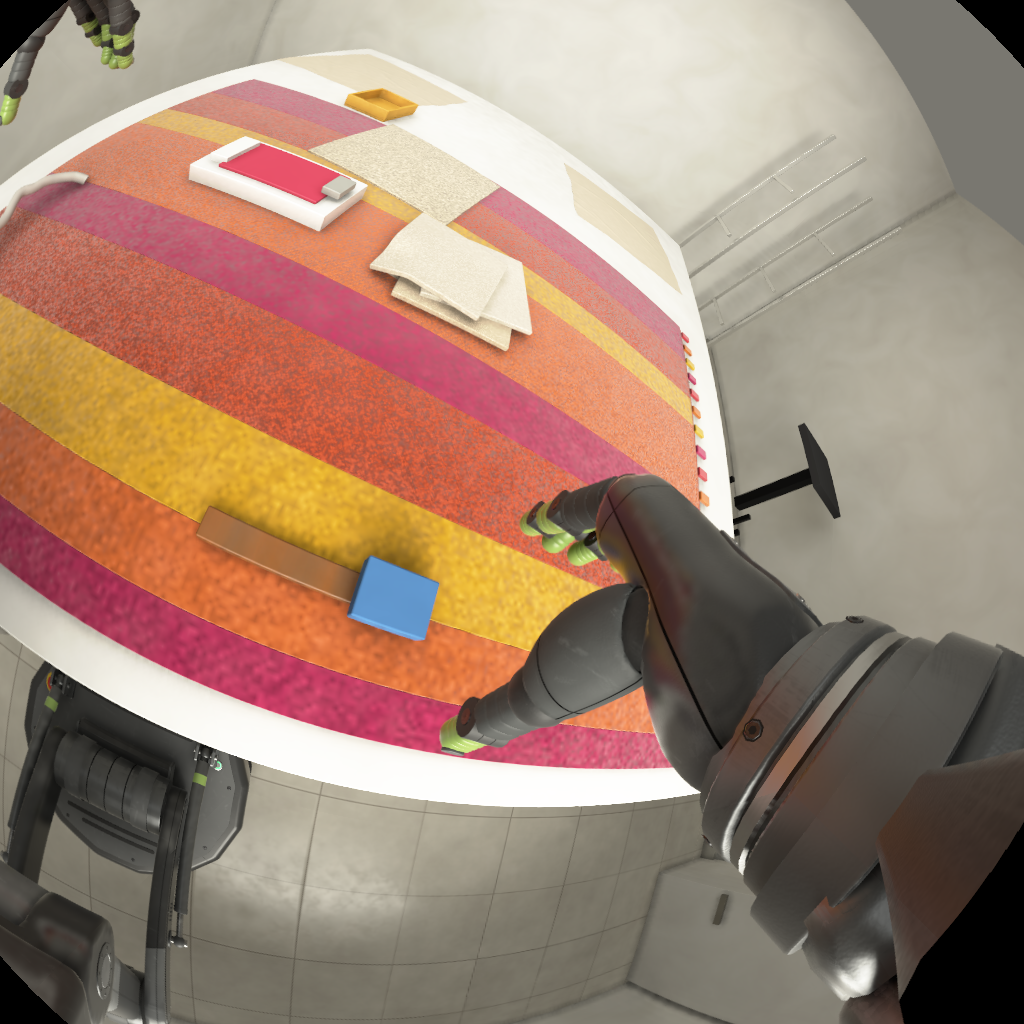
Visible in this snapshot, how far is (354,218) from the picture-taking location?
448 millimetres

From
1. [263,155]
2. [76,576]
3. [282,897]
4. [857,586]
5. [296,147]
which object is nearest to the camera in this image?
[76,576]

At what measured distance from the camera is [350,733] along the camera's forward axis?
28.4 centimetres

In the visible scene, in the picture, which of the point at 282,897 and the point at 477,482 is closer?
the point at 477,482

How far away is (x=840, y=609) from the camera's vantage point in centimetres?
149.9

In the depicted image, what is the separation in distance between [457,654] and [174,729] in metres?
0.27

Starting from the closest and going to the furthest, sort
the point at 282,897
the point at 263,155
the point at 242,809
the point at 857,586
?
the point at 263,155 → the point at 242,809 → the point at 282,897 → the point at 857,586

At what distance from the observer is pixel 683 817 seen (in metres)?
1.43

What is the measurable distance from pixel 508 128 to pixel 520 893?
100.86 inches

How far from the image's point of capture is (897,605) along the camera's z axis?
4.058 ft

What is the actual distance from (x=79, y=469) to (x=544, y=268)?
747mm

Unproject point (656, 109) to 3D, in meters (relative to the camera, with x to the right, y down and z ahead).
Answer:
(0.913, -2.542, 1.561)

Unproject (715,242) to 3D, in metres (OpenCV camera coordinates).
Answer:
(1.515, -2.007, 2.316)

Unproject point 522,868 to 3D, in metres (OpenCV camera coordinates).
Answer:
(0.035, 1.174, 0.985)

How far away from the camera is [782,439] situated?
2.17m

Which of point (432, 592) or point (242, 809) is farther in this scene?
point (242, 809)

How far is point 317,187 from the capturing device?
38.7 centimetres

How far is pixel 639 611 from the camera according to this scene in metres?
0.09

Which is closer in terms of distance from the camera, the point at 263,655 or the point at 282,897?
the point at 263,655

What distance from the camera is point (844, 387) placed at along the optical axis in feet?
6.03

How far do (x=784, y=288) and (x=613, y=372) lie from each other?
10.180 ft

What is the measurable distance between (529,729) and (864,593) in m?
2.14

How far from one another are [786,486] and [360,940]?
250.3cm
